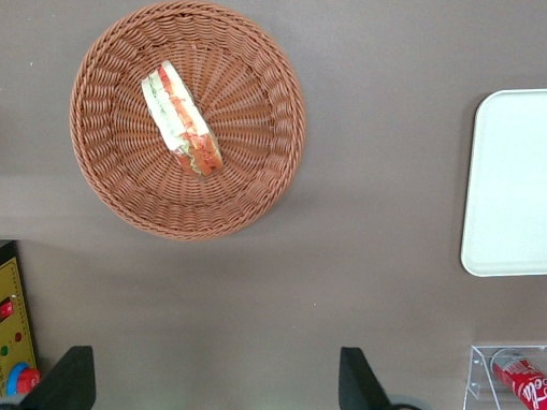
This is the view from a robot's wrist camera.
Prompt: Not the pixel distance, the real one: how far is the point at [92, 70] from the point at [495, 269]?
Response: Approximately 623 millimeters

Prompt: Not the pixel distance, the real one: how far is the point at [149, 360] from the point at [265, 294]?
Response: Approximately 222 millimeters

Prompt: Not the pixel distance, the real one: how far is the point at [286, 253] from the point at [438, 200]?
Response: Approximately 232 millimeters

